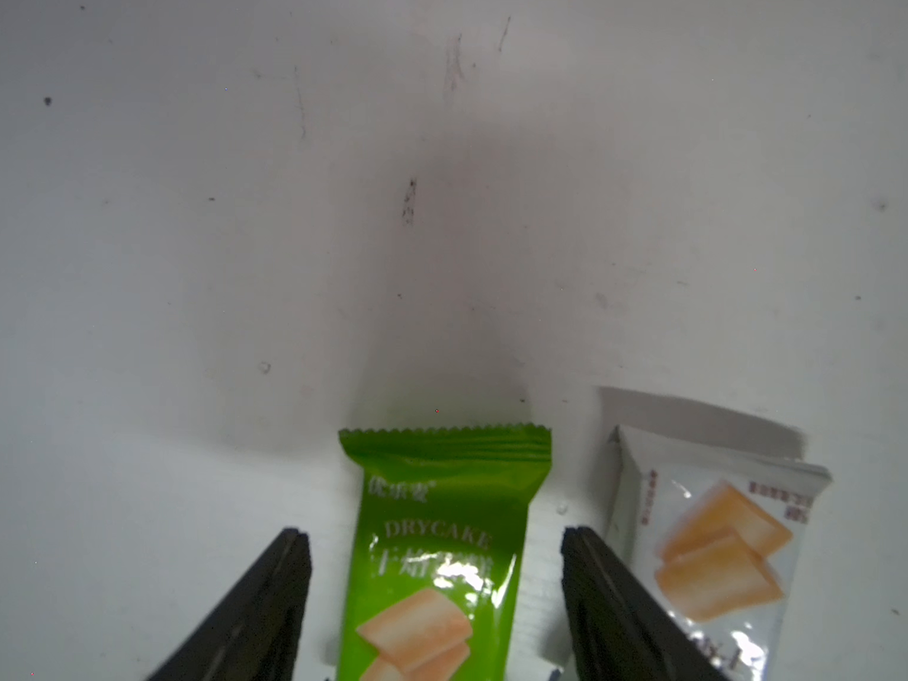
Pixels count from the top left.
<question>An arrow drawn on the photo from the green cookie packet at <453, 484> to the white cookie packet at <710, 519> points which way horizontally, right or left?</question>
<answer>right</answer>
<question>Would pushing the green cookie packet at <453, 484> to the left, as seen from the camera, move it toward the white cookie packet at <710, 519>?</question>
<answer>no</answer>
